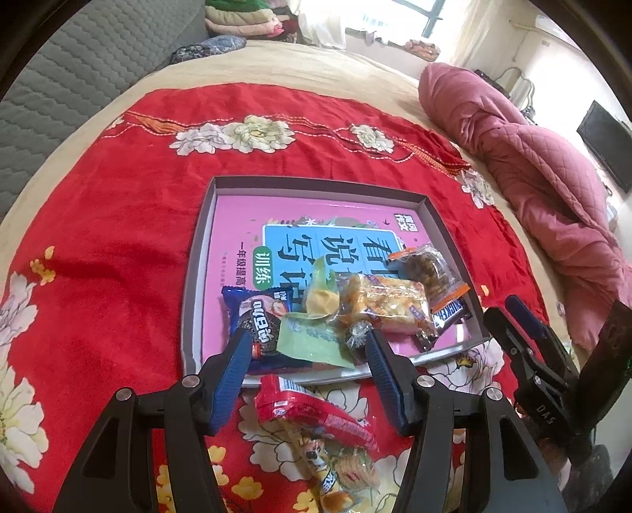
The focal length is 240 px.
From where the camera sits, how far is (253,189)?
28.3 cm

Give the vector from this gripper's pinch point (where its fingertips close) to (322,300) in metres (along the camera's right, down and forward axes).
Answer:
(0.010, -0.010, 0.071)

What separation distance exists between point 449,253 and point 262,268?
23.8 cm

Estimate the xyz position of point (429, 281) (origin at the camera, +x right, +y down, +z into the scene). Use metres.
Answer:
(0.126, 0.012, 0.240)

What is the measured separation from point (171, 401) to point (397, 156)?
0.50m

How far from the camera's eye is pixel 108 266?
0.18 m

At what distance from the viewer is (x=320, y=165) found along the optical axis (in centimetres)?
34.2

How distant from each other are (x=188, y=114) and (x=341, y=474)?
0.57 m

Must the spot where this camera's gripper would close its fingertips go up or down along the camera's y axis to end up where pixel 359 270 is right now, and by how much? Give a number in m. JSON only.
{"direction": "up", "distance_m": 0.034}

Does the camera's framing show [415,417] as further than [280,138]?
No

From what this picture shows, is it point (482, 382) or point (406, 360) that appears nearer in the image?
point (406, 360)

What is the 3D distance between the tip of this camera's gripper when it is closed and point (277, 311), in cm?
6.5

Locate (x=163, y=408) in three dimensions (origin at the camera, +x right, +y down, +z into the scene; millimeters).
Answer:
(-48, 45, 59)

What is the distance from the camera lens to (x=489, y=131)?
1.628 ft

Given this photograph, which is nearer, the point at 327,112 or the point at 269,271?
the point at 269,271

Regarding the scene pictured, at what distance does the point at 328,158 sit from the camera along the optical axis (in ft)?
1.16

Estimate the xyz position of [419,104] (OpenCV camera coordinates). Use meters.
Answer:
(0.438, -0.669, 0.744)

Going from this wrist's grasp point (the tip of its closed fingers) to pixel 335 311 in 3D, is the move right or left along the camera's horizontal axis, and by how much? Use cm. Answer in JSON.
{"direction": "right", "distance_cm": 2.1}

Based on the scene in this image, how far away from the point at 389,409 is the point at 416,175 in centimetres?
42.8

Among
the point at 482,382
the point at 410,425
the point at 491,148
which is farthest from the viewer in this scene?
the point at 491,148

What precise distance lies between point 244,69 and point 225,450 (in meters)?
0.93

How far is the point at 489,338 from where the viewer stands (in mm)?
212

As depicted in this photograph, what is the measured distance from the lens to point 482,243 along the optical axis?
34.4 centimetres

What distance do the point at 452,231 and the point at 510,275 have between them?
6.12 inches

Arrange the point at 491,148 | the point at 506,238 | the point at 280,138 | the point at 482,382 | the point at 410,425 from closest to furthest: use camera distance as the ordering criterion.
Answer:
1. the point at 410,425
2. the point at 482,382
3. the point at 280,138
4. the point at 506,238
5. the point at 491,148

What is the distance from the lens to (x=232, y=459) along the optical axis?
0.14m

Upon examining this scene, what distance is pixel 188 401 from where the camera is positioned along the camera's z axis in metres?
0.06
